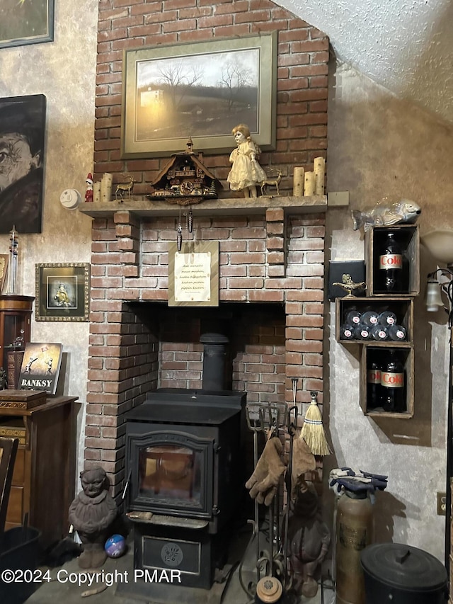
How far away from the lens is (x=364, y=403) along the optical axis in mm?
2133

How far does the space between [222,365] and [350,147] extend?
1506 millimetres

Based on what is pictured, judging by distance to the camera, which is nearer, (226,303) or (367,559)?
(367,559)

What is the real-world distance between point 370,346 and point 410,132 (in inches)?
48.9

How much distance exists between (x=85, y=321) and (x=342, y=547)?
1935mm

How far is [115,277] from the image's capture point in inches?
99.9

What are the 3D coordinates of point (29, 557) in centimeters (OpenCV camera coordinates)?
(-104, 135, 217)

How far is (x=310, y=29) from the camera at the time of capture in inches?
91.4

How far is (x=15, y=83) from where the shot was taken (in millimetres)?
2811

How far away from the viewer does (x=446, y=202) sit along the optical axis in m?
2.28

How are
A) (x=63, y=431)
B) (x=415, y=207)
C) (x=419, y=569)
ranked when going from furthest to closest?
1. (x=63, y=431)
2. (x=415, y=207)
3. (x=419, y=569)

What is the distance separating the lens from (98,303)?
255cm

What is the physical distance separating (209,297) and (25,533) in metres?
1.59

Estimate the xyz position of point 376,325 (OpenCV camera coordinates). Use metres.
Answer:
(0.78, 0.12, 2.14)

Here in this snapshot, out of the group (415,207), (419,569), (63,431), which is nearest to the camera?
(419,569)

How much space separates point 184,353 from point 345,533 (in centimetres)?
145

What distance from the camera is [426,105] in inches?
89.6

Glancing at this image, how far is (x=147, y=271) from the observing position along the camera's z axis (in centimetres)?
251

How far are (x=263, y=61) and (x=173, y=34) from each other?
62 cm

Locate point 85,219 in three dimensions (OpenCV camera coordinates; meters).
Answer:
(-0.92, -0.54, 2.67)

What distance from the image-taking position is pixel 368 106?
2381 mm

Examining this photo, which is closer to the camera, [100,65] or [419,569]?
[419,569]
